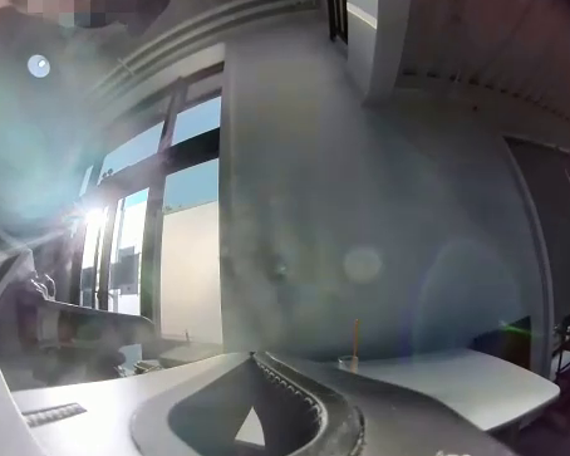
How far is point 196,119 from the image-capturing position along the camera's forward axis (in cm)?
208.8

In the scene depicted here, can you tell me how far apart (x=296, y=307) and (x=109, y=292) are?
6.720 ft

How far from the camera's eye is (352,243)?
1.023m

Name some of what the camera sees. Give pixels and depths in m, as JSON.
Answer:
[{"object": "stick", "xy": [355, 332], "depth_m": 0.848}]

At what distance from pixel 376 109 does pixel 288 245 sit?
3.956 feet

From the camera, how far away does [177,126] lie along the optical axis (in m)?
2.133

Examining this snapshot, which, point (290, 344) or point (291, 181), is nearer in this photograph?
point (290, 344)

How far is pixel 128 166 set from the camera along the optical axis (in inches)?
74.88

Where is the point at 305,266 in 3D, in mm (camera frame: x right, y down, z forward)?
(115, 209, 1020)

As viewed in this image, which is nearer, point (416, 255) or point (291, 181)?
point (416, 255)

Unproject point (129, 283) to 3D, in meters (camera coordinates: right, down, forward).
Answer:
(-1.539, 0.505, 1.463)

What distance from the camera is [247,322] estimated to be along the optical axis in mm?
957

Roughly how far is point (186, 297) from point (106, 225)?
61.27 inches

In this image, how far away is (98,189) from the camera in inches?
75.40

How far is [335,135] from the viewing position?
1264 millimetres

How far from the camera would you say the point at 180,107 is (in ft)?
7.521

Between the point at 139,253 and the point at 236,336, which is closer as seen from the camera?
the point at 236,336

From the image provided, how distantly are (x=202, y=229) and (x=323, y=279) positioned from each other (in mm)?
1096
